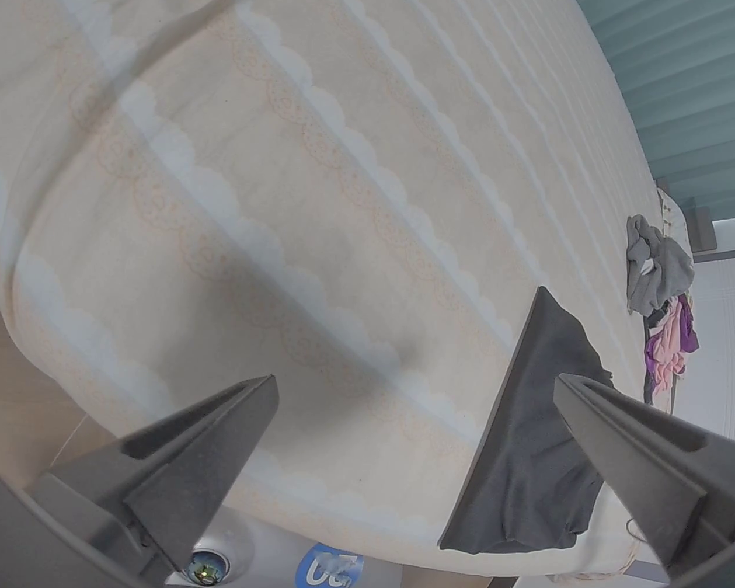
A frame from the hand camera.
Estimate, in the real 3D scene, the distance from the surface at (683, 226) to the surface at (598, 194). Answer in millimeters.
I'd say 1053 mm.
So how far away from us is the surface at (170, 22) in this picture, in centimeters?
It's roughly 9.5 cm from the lens.
